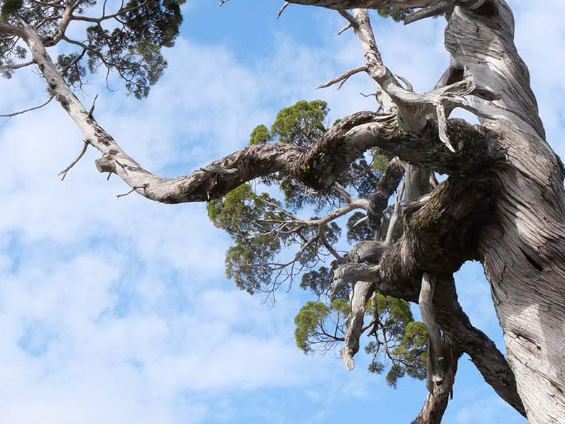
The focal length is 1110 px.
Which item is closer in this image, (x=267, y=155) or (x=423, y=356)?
(x=267, y=155)

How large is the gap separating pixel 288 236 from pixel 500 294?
211 inches

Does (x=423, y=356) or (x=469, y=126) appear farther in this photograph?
(x=423, y=356)

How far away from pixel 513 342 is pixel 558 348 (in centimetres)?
30

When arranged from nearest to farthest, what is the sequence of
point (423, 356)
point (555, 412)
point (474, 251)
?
point (555, 412), point (474, 251), point (423, 356)

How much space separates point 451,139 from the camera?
6305mm

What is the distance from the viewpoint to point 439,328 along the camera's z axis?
737 centimetres

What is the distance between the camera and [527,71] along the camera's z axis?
308 inches

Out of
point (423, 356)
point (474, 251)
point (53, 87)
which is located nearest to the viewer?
point (474, 251)

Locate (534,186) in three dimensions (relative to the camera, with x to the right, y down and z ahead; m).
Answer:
(1.49, -0.15, 6.53)

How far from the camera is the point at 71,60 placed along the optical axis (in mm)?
11516

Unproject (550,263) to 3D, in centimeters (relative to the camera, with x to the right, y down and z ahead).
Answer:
(153, 29, 630)

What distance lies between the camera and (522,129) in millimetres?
6951

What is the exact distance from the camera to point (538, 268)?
6319 mm

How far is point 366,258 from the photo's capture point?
763cm

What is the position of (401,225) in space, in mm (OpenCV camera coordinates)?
(921, 107, 8554)

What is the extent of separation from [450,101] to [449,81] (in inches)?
31.7

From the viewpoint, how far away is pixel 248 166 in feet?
22.9

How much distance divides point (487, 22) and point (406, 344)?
4.01 meters

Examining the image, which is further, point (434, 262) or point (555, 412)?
point (434, 262)

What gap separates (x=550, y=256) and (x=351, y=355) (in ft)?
6.53

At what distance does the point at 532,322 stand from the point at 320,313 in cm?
541

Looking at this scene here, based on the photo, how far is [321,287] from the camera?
41.8ft
